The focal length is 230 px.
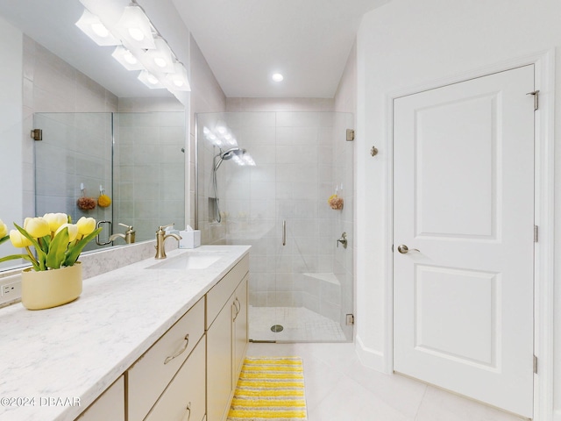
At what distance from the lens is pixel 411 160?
1.52 m

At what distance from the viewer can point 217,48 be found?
2111mm

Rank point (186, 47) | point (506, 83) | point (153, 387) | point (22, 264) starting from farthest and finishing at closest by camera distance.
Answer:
point (186, 47) → point (506, 83) → point (22, 264) → point (153, 387)

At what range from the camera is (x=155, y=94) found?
1457 mm

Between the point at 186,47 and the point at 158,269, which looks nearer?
the point at 158,269

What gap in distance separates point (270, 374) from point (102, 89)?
1935mm

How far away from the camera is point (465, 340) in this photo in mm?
1389

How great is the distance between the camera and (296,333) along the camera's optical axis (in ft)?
6.79

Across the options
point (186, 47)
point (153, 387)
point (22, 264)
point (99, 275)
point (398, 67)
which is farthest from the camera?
point (186, 47)

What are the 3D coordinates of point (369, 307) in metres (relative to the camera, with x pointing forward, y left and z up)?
(1.69, -0.66, -0.72)

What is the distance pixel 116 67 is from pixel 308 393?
2.15 metres

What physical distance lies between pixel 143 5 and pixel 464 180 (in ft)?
7.22

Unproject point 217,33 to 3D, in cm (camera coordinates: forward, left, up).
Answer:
(193, 53, 150)

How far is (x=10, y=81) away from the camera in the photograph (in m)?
0.70

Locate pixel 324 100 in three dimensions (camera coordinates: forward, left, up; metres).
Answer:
(3.00, -0.58, 1.45)

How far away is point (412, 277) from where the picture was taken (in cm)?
153

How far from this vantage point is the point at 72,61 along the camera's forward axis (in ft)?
2.99

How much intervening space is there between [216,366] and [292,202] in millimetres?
1631

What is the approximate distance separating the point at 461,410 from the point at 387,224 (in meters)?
1.13

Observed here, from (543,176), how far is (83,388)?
1.94 metres

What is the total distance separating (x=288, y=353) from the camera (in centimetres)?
183

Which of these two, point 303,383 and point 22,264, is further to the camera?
point 303,383
